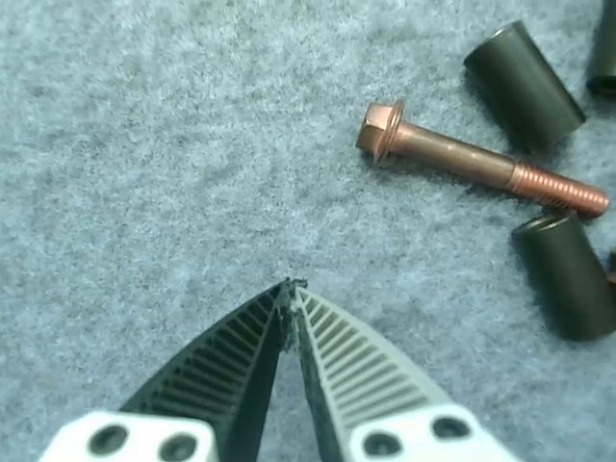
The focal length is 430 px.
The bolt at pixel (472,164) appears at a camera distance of 13.2 centimetres.
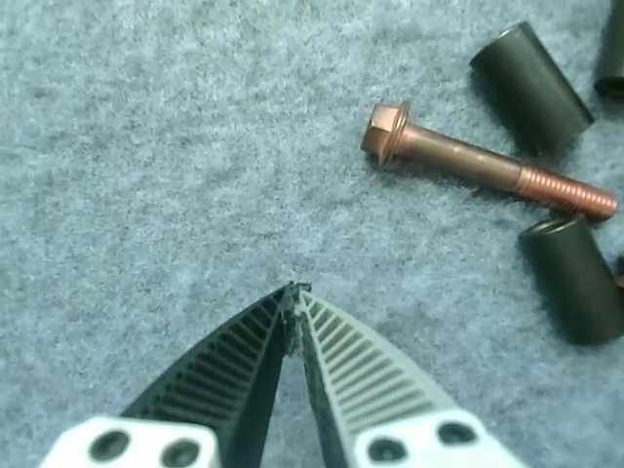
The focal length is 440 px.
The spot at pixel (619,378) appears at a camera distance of 13.4 centimetres.
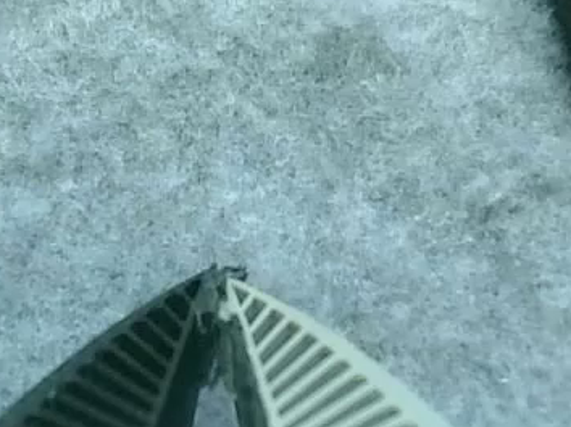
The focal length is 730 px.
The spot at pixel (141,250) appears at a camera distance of 13.9 centimetres.
